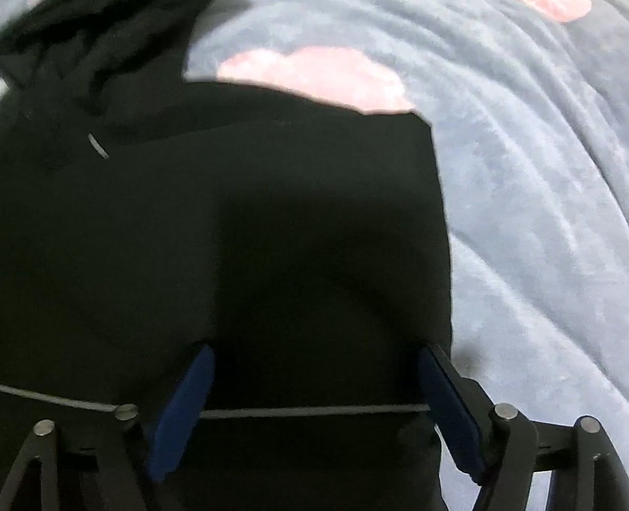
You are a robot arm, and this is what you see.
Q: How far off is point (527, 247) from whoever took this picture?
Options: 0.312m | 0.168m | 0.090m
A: 0.168m
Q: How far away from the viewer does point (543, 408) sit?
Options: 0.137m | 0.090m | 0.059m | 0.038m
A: 0.137m
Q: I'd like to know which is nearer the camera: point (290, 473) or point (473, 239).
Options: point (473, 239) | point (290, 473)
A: point (290, 473)
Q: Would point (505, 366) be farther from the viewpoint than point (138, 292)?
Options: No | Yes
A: Yes
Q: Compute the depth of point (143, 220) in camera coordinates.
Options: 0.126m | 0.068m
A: 0.126m
